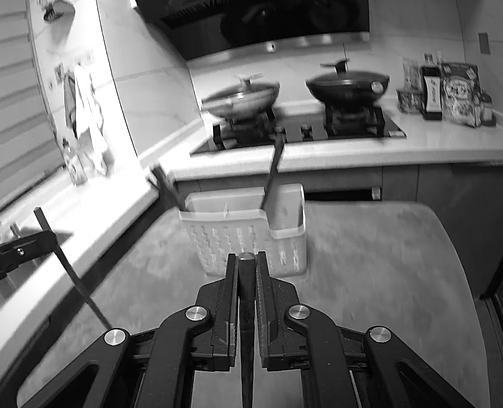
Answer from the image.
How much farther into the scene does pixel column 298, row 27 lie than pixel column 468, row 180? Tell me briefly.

Looks like 12.2 inches.

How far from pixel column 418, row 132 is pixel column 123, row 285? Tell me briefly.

They're about 37.8 inches apart.

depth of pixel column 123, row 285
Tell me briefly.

Pixel column 123, row 285 sits about 18.8 inches away.

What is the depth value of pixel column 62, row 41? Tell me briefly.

The camera is 27.1 inches from pixel column 62, row 41.

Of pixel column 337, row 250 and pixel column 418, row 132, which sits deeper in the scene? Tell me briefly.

Pixel column 418, row 132.

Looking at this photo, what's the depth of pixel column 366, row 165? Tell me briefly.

I'd estimate 27.8 inches.

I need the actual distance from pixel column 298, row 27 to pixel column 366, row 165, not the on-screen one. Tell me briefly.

They're about 27.5 inches apart.

